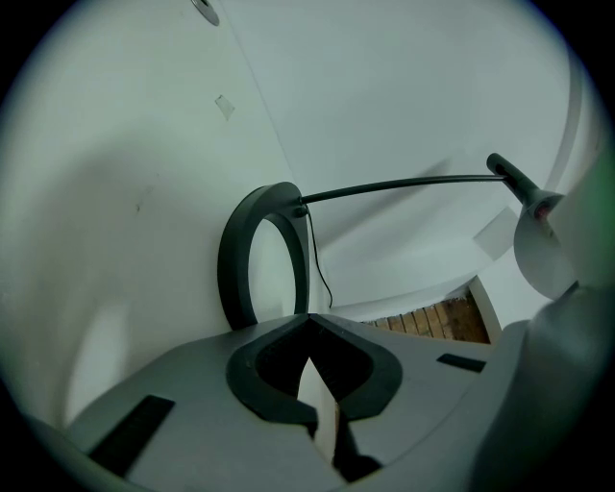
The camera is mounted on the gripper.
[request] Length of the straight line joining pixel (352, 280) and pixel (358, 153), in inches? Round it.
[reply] The distance is about 15 inches.
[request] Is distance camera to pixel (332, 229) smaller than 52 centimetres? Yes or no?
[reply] yes
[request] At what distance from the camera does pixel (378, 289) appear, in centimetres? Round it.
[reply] Roughly 43 centimetres.
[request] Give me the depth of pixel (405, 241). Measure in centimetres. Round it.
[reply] That's 42 centimetres.
